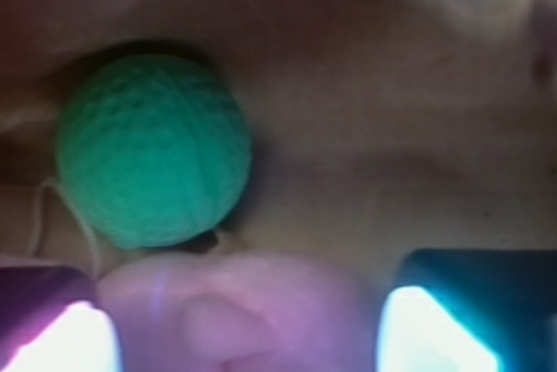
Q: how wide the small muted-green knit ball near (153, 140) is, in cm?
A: About 4.2 cm, judging by the image.
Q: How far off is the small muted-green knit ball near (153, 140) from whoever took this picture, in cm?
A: Approximately 10.0 cm.
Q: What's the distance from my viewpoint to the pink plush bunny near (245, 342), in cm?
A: Somewhere near 8.6 cm.
